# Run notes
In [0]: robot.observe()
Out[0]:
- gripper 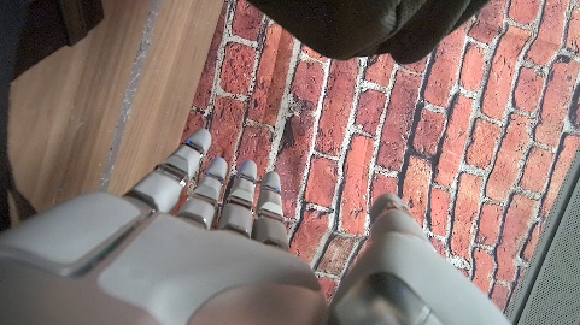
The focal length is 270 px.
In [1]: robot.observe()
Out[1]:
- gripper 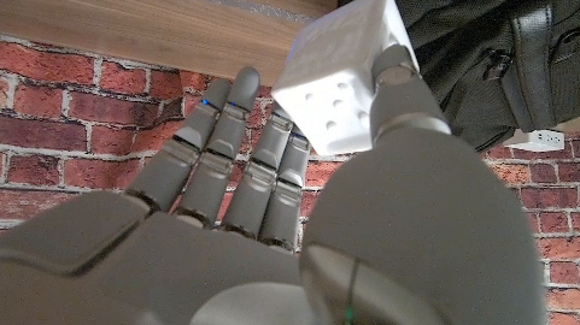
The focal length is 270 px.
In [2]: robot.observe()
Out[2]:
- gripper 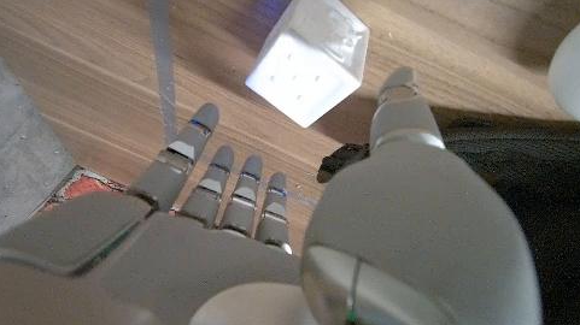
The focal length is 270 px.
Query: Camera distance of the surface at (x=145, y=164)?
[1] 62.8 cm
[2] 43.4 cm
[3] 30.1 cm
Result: [2] 43.4 cm
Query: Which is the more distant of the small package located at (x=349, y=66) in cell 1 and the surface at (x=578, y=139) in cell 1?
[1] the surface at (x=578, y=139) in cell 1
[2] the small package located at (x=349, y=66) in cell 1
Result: [1] the surface at (x=578, y=139) in cell 1
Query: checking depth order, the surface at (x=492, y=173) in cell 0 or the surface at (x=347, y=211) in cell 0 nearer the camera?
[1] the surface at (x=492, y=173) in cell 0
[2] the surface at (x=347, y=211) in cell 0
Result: [2] the surface at (x=347, y=211) in cell 0
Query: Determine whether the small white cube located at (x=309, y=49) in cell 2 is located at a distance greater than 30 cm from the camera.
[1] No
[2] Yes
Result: [1] No
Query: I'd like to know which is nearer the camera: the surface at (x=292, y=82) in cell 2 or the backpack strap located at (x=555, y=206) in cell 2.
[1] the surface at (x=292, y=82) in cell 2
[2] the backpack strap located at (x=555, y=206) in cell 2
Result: [1] the surface at (x=292, y=82) in cell 2
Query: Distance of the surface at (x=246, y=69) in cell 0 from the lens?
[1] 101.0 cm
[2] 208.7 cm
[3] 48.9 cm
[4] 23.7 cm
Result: [3] 48.9 cm
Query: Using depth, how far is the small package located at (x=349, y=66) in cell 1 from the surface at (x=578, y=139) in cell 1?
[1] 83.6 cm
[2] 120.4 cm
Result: [2] 120.4 cm
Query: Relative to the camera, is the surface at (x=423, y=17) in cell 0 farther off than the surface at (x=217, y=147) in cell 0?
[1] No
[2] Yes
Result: [1] No
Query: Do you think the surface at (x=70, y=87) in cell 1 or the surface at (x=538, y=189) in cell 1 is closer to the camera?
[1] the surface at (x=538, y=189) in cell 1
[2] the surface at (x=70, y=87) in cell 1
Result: [2] the surface at (x=70, y=87) in cell 1
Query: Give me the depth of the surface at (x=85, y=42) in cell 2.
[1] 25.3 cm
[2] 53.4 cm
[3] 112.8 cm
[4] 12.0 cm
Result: [1] 25.3 cm
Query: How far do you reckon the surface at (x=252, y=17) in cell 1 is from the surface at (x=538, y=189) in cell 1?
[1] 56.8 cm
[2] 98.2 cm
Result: [2] 98.2 cm
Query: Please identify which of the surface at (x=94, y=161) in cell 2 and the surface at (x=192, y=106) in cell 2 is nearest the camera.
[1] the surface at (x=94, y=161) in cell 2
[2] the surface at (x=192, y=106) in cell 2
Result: [2] the surface at (x=192, y=106) in cell 2
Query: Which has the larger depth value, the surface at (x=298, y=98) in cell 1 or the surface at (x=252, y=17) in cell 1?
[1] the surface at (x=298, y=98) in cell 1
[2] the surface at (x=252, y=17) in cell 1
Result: [2] the surface at (x=252, y=17) in cell 1
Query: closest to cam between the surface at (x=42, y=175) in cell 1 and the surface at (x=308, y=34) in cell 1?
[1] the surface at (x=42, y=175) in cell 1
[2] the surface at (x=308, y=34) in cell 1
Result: [2] the surface at (x=308, y=34) in cell 1
